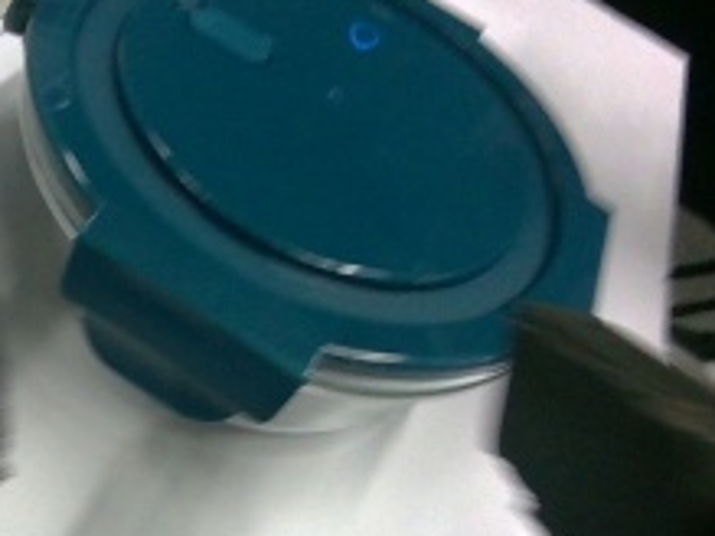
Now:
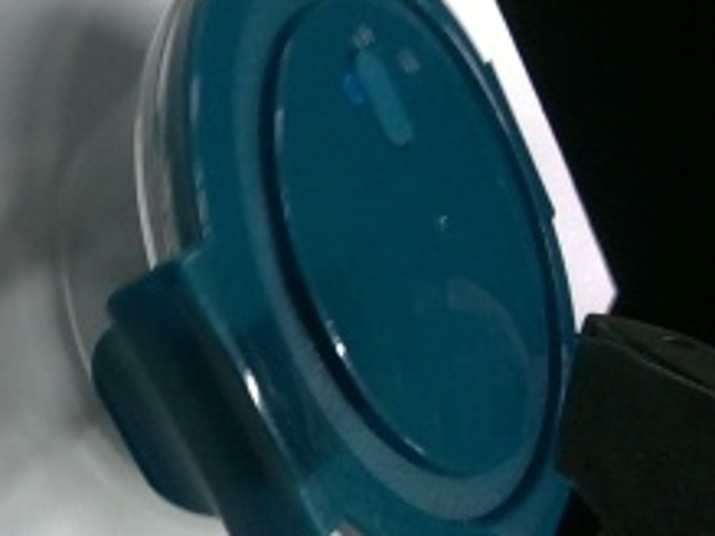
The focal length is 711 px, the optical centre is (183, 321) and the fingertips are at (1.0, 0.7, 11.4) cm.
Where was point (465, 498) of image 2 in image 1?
[491, 284]
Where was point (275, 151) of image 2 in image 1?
[137, 118]
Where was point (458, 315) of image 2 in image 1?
[390, 154]
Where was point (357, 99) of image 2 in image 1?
[203, 46]
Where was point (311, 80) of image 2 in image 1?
[150, 53]
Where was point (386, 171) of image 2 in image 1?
[256, 83]
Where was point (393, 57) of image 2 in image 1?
[228, 0]
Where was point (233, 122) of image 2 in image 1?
[87, 113]
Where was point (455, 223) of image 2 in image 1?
[350, 88]
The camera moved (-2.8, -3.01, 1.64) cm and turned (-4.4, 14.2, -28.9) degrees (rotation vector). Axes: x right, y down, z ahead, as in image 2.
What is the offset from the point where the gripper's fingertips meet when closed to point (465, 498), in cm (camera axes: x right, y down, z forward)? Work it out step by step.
Same point in image 1: (491, 284)
Lens distortion: small
With the camera's turn undone = (491, 284) rotated by (4.4, -14.2, 28.9) degrees = (299, 337)
Disparity in x = 299 - 465 = -166 px
Pixels from centre = 299 - 183 = 116 px
Depth = (focal length * move right - pixels from centre * move ahead) / disparity = (711 * (-2.8) - 116 * 1.64) / (-166) = (-1990.8 - 190.24) / (-166) = -2181.04 / (-166) = 13.1 cm
Right of the camera = (x - centre x) * depth / focal length = (465 - 183) * 13.1 / 711 = 5.2 cm
Down from the camera = (y - centre y) * depth / focal length = (498 - 321) * 13.1 / 711 = 3.3 cm
Offset = (right, down, depth) - fingertips = (5.2, 3.3, 13.1) - (1.0, 0.7, 11.4) = (4.2, 2.6, 1.7) cm
Between the fingers? no
